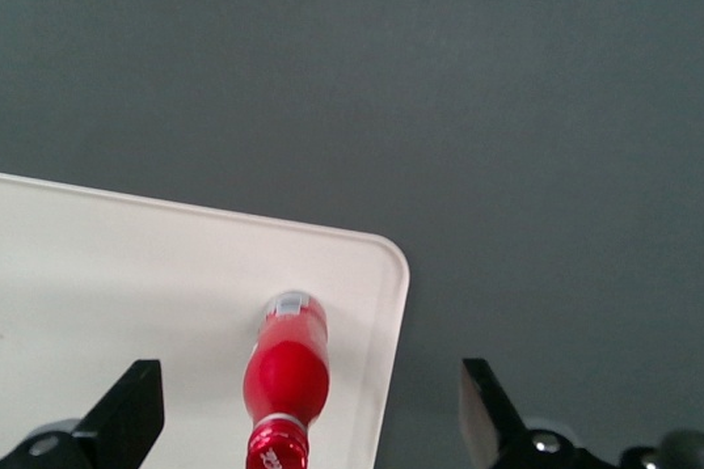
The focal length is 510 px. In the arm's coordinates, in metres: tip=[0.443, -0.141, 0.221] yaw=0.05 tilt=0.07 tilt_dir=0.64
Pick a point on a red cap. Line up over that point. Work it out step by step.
Red cap: at (277, 446)
Where the gripper would land: (309, 239)
Offset right in the image ≈ -0.014 m
Offset up in the image ≈ -0.056 m
Image right, in the arm's axes = (cos(yaw), sin(yaw)) = (cos(0.05), sin(0.05)) = (0.999, 0.050)
Image up, in the arm's axes = (-sin(yaw), cos(yaw)) = (-0.050, 0.999)
Move = offset right × image right + offset up × image up = -0.014 × (0.999, 0.050) + (-0.056) × (-0.050, 0.999) = (-0.011, -0.057) m
Goal = tip + move = (0.443, -0.141) + (-0.011, -0.057) = (0.432, -0.198) m
Distance to move = √((-0.011)² + (-0.057)²) = 0.058 m
Lined up before moving (within 0.02 m)? 0.058 ≥ 0.02, so no
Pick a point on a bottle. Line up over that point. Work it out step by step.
Bottle: at (286, 377)
Where the gripper would land: (309, 239)
Offset right in the image ≈ -0.012 m
Offset up in the image ≈ -0.046 m
Image right, in the arm's axes = (cos(yaw), sin(yaw)) = (cos(0.05), sin(0.05)) = (0.999, 0.050)
Image up, in the arm's axes = (-sin(yaw), cos(yaw)) = (-0.050, 0.999)
Move = offset right × image right + offset up × image up = -0.012 × (0.999, 0.050) + (-0.046) × (-0.050, 0.999) = (-0.010, -0.047) m
Goal = tip + move = (0.443, -0.141) + (-0.010, -0.047) = (0.433, -0.188) m
Distance to move = √((-0.010)² + (-0.047)²) = 0.048 m
Lined up before moving (within 0.02 m)? 0.048 ≥ 0.02, so no
